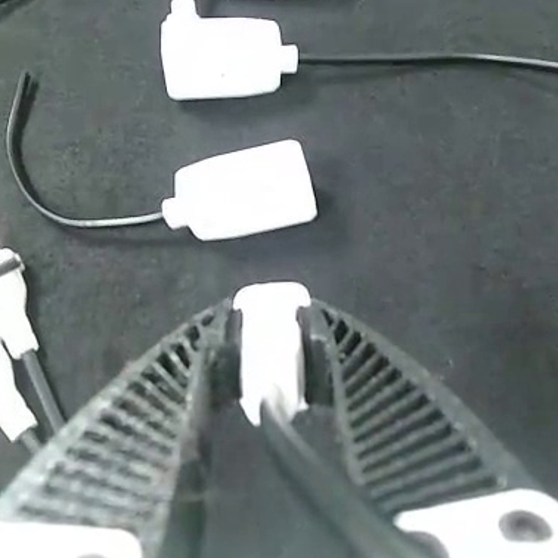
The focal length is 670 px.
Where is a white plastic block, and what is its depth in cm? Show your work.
Location: (270, 362)
Opposite edges: (239, 355), (303, 351)
Apparent size = √((303 - 239)² + (355 - 351)²) = 64 px
True size ≈ 1.2 cm
Depth = focal length · true size / apparent size = 670 · 1.2 / 64 = 12.6 cm
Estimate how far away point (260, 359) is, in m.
0.12
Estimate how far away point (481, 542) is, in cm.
7.6
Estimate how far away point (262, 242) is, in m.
0.25
